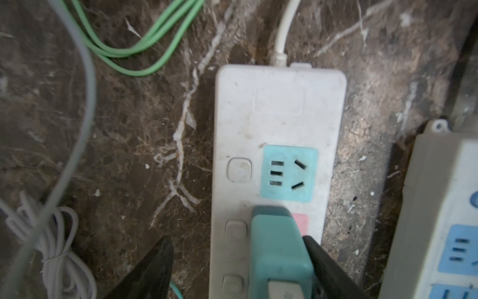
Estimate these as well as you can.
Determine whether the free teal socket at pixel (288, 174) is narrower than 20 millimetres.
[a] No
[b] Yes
[a] No
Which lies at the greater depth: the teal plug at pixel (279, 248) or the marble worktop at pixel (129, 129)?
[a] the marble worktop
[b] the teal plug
[a] the marble worktop
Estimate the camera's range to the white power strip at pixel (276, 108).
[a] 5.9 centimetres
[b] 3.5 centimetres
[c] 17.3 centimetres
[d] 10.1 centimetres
[d] 10.1 centimetres
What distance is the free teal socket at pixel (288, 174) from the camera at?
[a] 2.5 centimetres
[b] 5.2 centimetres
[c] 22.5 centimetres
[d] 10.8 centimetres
[d] 10.8 centimetres
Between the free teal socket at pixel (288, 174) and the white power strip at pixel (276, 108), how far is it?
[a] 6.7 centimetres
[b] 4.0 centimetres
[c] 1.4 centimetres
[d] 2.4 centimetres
[b] 4.0 centimetres
